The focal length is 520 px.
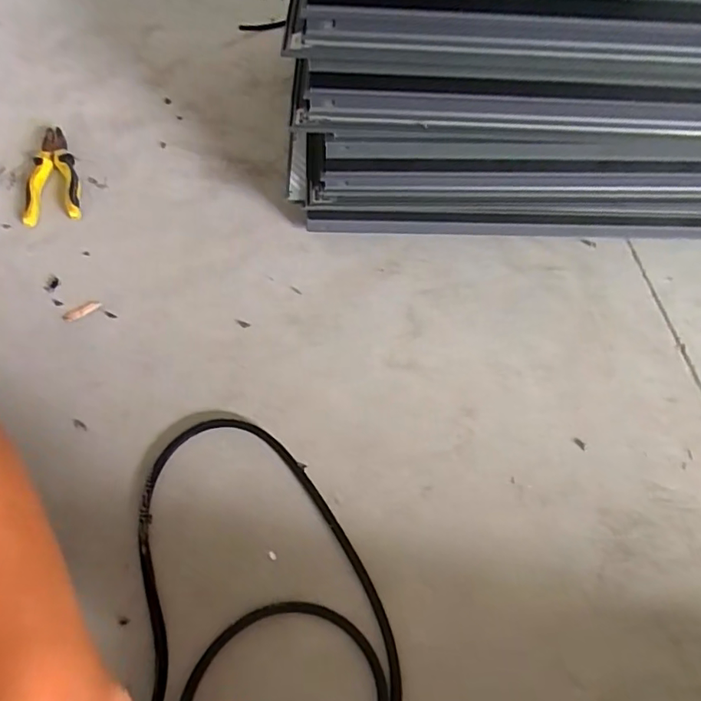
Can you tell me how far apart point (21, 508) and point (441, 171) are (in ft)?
1.652

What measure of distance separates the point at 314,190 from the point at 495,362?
28.4cm

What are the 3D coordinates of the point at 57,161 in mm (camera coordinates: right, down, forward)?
(-406, -262, 719)

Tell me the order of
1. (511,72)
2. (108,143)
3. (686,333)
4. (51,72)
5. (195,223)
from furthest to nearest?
1. (51,72)
2. (108,143)
3. (195,223)
4. (686,333)
5. (511,72)

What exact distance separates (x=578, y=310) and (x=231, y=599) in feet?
1.609

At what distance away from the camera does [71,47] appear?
95.9cm

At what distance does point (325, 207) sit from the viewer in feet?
2.042

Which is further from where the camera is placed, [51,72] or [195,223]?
[51,72]

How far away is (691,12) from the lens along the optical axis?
46.7 centimetres

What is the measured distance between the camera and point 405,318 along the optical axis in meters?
0.618

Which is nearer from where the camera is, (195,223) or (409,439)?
(409,439)

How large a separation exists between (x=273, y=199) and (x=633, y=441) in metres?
0.537

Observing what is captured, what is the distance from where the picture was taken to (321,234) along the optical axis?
675 millimetres

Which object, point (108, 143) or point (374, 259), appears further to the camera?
point (108, 143)

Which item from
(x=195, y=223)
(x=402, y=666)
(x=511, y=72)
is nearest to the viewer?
(x=402, y=666)

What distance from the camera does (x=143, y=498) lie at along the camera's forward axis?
1.601ft

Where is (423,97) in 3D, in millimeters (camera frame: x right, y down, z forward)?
(74, -257, 528)

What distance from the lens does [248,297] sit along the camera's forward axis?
0.629 meters

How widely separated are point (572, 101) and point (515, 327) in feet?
0.795

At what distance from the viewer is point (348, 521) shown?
0.491 metres

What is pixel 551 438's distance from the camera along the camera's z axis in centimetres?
53.6

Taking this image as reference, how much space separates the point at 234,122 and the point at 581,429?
662 millimetres

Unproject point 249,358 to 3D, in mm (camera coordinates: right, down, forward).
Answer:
(-114, 9, 584)
